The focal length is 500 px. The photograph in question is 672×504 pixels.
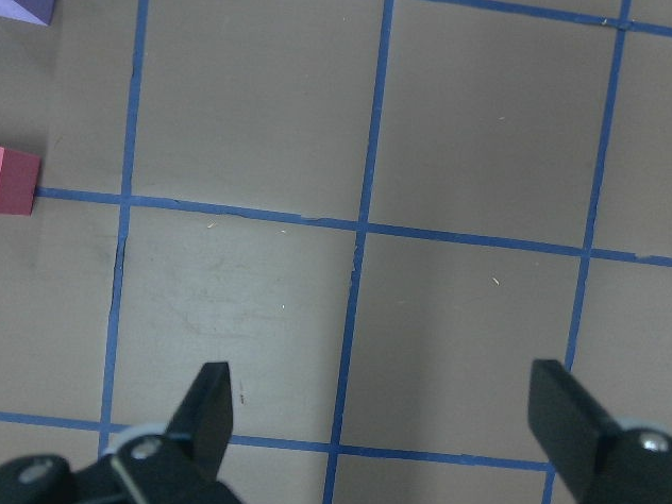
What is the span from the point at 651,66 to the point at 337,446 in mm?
515

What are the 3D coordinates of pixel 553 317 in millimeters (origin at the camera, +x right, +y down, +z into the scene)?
(232, 70, 526)

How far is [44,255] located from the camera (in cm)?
50.5

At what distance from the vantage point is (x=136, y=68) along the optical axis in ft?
1.62

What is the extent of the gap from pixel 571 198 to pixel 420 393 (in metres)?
0.26

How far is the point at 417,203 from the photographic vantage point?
51.1cm

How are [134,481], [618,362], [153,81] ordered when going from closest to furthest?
[134,481] → [153,81] → [618,362]

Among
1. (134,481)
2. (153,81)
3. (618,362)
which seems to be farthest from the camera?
(618,362)

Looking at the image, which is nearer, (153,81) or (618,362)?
(153,81)

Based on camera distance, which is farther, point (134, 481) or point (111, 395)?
point (111, 395)

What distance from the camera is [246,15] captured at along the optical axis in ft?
1.61

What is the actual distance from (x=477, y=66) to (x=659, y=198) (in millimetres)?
238

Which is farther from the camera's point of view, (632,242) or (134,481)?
(632,242)

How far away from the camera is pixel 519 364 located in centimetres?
52.9

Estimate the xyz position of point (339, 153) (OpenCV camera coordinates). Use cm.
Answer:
(0.4, -10.0, 50.5)

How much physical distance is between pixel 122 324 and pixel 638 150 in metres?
0.56

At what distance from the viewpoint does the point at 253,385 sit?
52.2 centimetres

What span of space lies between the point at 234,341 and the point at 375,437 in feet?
0.60

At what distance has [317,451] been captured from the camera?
0.53 m

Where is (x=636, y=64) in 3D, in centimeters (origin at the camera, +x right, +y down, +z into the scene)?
(31.0, -19.4, 50.5)

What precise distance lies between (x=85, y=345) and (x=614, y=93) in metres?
0.60

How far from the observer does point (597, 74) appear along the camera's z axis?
505 millimetres

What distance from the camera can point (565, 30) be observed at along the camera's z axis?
1.642ft
